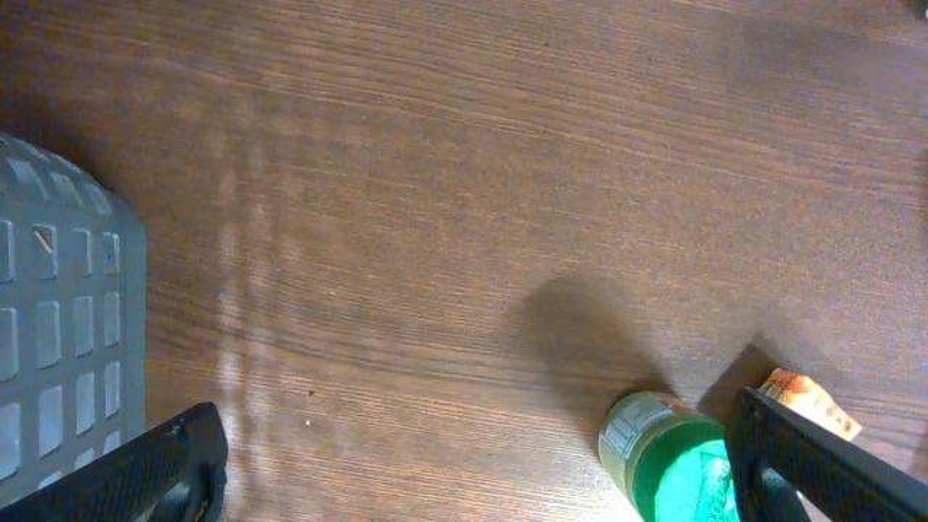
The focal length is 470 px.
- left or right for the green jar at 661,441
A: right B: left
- A
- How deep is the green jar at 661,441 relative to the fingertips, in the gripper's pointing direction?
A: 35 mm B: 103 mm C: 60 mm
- B
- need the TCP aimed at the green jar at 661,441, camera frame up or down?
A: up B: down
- B
